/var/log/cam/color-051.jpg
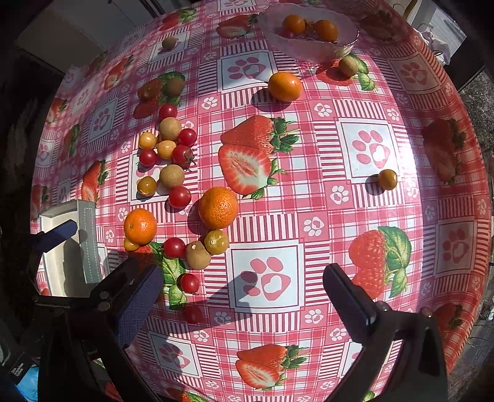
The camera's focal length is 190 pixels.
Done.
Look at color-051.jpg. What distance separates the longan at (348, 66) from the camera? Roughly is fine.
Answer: Roughly 15 cm from the viewpoint.
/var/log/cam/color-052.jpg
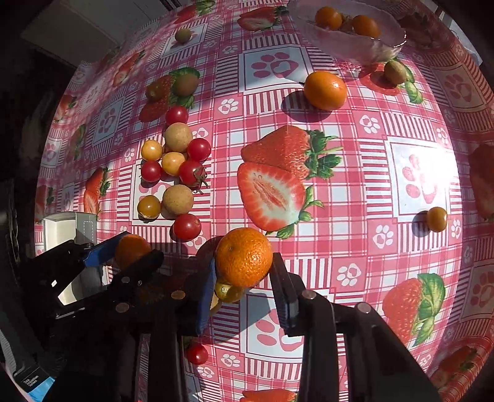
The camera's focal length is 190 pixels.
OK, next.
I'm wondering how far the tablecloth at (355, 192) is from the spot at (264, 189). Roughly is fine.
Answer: Estimated: 7 cm.
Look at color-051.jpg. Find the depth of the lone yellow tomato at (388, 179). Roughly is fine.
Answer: Around 14 cm.
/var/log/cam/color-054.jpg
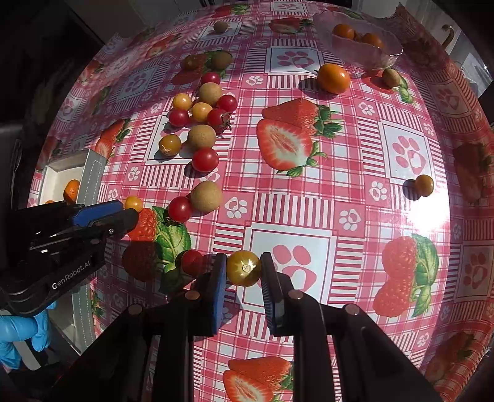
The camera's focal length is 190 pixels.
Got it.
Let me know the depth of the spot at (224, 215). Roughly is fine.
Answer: Around 16 cm.
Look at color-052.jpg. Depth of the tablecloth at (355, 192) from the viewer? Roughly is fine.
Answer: Maybe 13 cm.
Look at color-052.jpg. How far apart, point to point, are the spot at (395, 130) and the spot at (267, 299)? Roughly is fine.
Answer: I'd say 19 cm.
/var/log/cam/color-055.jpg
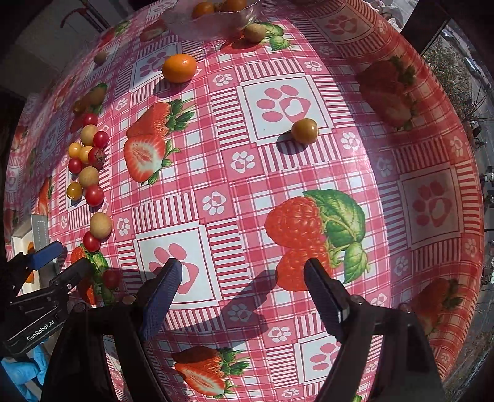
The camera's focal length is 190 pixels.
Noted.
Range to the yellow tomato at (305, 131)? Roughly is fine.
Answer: Estimated at 13 cm.
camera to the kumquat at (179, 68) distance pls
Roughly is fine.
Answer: Looks like 14 cm.
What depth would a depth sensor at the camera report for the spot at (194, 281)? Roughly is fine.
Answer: It's roughly 15 cm from the lens.
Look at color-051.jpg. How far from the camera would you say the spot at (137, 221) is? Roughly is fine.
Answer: The camera is 18 cm from the spot at (137, 221).
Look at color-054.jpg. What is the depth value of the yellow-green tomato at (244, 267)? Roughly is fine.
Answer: Around 11 cm.
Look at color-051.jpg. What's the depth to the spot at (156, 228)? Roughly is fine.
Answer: 20 cm from the camera.
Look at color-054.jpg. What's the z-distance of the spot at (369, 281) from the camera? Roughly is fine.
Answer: 13 cm, roughly.
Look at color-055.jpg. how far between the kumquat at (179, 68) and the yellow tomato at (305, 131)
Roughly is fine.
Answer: Roughly 13 cm in a straight line.
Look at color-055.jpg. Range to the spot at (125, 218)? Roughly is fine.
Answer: Close to 16 cm.
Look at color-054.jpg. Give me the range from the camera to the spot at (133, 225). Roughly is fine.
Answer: The spot at (133, 225) sits about 16 cm away.
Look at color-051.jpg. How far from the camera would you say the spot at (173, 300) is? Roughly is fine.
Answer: Approximately 20 cm.
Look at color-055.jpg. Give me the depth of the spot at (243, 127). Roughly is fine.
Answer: It's roughly 16 cm from the lens.
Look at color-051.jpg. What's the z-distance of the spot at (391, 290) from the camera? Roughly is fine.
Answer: It's about 15 cm away.
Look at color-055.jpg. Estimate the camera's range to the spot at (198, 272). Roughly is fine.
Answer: Around 15 cm.
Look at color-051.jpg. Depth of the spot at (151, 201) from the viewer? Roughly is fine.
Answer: About 21 cm.
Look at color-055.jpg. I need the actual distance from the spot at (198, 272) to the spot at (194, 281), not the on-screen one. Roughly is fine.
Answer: Close to 1 cm.
